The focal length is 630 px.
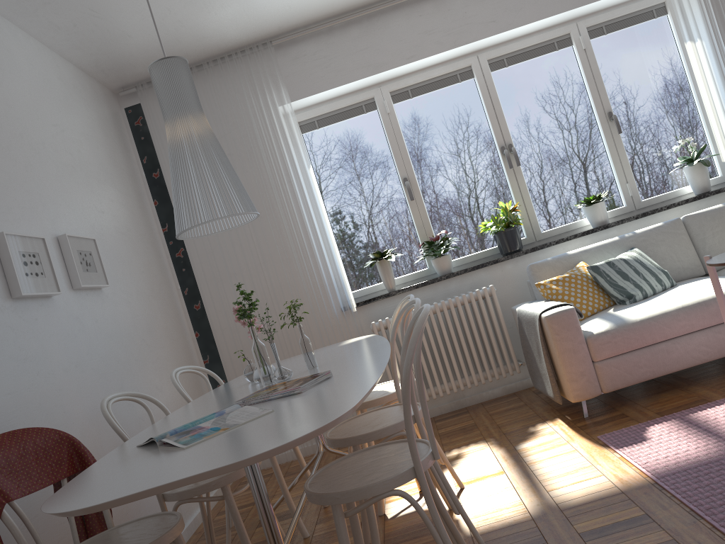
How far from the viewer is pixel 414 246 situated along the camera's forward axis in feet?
15.5

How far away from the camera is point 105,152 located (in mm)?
4023

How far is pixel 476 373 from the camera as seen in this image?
429 cm

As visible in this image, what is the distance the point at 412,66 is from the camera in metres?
4.56

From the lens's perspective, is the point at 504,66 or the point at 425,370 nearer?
the point at 425,370

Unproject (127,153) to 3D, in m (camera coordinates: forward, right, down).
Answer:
(4.41, -1.65, -0.91)

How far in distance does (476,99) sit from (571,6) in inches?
34.8

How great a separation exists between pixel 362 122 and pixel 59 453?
11.0 ft

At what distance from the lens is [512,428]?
3.60 m

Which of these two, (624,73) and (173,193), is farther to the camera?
(624,73)

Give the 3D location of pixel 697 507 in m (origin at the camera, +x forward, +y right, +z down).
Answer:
(2.05, 1.10, 0.73)

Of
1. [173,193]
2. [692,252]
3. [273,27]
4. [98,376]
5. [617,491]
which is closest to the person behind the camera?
[173,193]

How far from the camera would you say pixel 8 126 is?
2.94 m

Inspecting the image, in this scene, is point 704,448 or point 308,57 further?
point 308,57

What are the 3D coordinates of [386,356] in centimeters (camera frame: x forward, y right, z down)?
(216, 8, 25)

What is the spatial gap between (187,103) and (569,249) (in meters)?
3.11

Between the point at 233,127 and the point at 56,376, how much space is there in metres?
2.33

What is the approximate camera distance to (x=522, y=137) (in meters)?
4.69

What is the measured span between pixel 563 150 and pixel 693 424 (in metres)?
2.50

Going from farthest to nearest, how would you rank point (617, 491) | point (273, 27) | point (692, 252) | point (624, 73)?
point (624, 73)
point (273, 27)
point (692, 252)
point (617, 491)

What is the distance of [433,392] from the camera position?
4.25 metres

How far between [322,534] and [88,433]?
1149 millimetres

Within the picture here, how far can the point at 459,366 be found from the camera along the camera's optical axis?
446 centimetres
